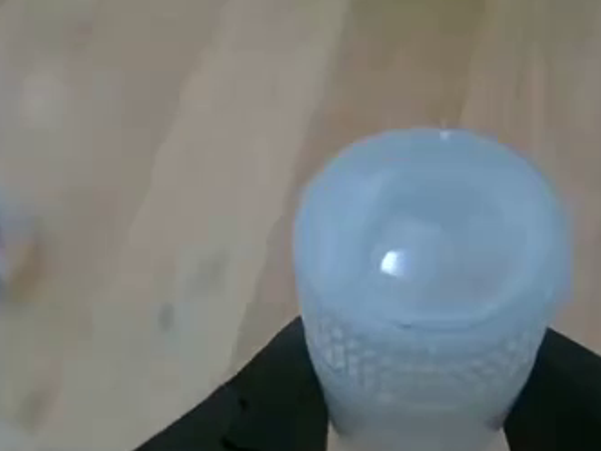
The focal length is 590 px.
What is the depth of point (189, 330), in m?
0.170
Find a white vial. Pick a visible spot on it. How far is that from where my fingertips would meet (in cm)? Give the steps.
Where the fingertips would meet: at (412, 332), depth ≈ 11.0 cm
White vial: at (429, 296), depth ≈ 6.3 cm
Forward = object depth - fingertip depth = 6.3 - 11.0 = -4.7 cm
Right of the fingertips ≈ -0.2 cm
Down from the fingertips ≈ -1.2 cm
Distance = √(forward² + right² + down²) = √((-4.7)² + (-0.2)² + (-1.2)²) = 4.9 cm
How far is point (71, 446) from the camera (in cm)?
16.0
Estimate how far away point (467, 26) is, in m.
0.207
